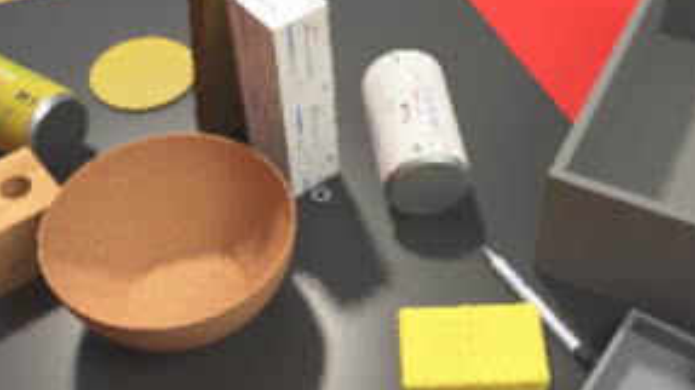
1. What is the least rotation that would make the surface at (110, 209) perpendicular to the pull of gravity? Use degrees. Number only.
62
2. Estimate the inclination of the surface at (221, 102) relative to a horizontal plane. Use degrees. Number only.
78
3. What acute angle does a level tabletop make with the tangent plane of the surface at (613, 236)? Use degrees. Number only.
90
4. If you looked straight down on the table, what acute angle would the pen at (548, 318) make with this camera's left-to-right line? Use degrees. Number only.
58
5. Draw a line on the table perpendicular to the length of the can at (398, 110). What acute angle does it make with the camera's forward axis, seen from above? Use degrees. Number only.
83
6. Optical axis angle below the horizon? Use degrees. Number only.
48
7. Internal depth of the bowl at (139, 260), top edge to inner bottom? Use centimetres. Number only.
8
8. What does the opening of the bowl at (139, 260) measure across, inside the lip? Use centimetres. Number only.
16
